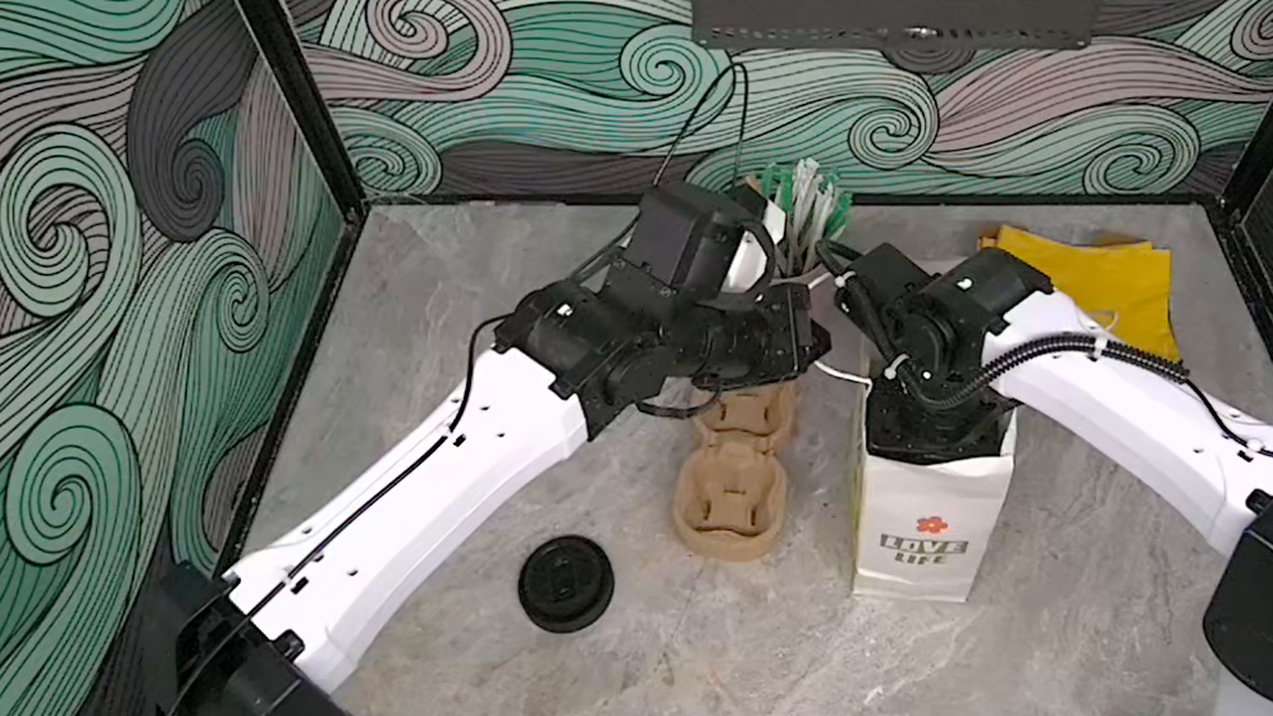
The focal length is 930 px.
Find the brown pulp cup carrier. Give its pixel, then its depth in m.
(729, 505), 0.928 m
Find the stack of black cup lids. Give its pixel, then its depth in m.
(567, 582), 0.875 m
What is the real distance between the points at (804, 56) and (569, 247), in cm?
38.2
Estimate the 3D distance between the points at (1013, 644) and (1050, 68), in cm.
66.1
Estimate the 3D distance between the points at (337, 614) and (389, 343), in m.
0.710
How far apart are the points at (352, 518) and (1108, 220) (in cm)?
103.2
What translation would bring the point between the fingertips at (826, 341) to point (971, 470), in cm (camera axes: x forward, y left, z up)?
-4.8, -10.4, -9.3
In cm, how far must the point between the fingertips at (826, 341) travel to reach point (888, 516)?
16.4
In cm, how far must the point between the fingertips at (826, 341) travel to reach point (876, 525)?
17.0
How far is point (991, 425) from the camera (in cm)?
69.6
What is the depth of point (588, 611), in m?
0.870
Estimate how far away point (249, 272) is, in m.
1.039
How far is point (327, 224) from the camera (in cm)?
122.2
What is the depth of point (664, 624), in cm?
87.9
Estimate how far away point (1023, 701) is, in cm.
83.3
